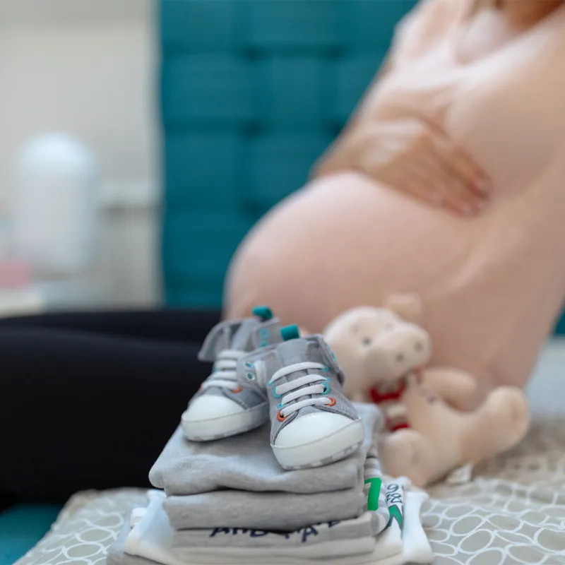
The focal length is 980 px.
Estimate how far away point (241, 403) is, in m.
0.710
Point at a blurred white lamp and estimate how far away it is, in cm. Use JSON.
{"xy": [55, 205], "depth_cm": 148.5}
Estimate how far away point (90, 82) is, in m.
1.728
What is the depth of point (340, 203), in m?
0.963
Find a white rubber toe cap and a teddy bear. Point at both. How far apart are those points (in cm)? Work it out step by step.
White rubber toe cap: pixel (311, 429), depth ≈ 64.3 cm
Teddy bear: pixel (421, 395), depth ≈ 86.2 cm
Difference across the image ≈ 10.4 cm
Depth difference = 86.2 - 64.3 = 21.9 cm
Total distance = sqrt(difference across the image^2 + depth difference^2) = sqrt(10.4^2 + 21.9^2) = 24.2 cm
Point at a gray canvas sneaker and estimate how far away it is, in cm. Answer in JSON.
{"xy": [304, 400], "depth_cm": 67.1}
